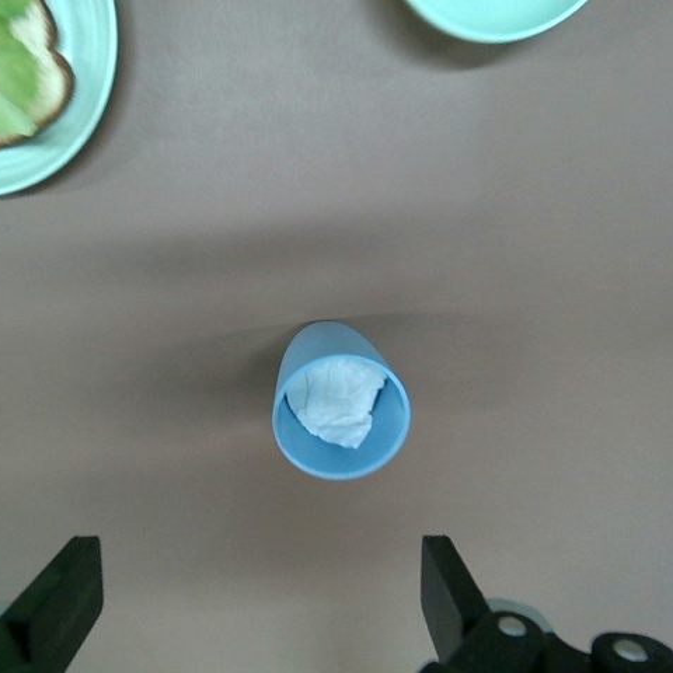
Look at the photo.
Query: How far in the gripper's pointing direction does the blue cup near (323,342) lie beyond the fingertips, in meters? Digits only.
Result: 0.174
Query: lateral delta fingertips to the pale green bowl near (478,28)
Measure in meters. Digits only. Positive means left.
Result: -0.113
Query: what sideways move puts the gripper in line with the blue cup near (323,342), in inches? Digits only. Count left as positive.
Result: -1.0
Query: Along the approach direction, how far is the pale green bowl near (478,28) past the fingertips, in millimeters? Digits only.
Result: 163
